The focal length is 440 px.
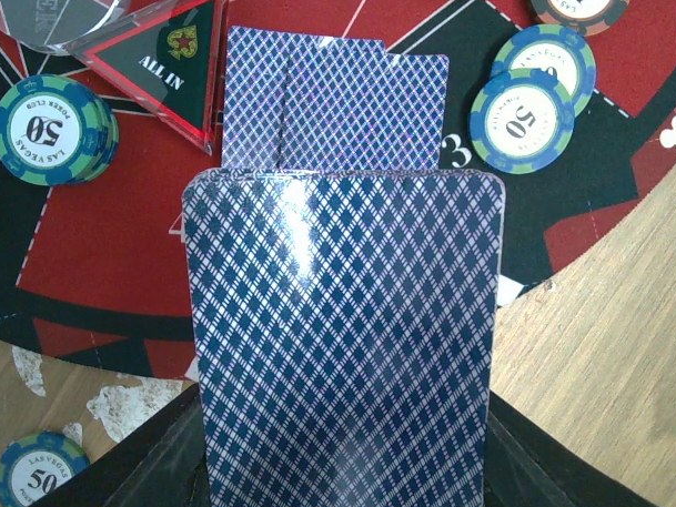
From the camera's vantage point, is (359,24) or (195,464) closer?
(195,464)

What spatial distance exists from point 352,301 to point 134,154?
142 mm

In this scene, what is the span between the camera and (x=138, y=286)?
0.176 meters

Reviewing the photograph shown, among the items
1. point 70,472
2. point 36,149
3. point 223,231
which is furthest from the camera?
point 70,472

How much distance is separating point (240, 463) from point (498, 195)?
0.064 m

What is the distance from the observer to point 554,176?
0.573ft

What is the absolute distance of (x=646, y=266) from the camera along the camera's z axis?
178 mm

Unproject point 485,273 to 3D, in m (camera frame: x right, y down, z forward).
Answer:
(0.024, 0.003, 0.070)

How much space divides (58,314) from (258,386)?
0.473 ft

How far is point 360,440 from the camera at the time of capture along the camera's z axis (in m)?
0.078

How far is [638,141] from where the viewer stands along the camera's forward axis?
0.174 m

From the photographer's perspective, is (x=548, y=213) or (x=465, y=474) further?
(x=548, y=213)

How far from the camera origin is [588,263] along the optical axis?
0.178m

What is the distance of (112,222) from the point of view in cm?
17.6

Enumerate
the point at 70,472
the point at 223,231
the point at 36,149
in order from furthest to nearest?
the point at 70,472
the point at 36,149
the point at 223,231

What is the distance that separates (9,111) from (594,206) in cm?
22.7

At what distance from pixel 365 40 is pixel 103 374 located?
0.174m

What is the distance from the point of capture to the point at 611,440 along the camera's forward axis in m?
0.181

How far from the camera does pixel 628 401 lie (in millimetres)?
180

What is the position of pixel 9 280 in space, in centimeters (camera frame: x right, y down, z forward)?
(-13.6, 1.1, 17.6)

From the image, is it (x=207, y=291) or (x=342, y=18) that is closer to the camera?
(x=207, y=291)

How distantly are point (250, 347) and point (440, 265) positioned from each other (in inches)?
1.34

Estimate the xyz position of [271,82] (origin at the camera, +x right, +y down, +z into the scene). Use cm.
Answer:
(-2.6, -6.7, 17.0)
